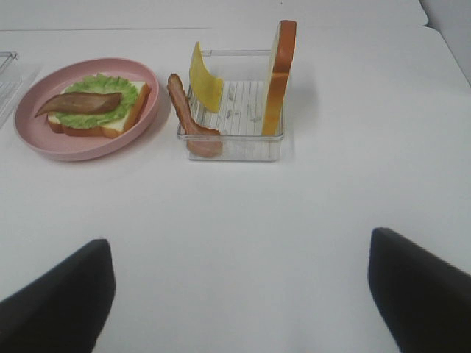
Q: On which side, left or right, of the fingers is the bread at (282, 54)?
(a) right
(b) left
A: a
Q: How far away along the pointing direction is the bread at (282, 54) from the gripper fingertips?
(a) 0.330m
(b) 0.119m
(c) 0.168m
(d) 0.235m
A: a
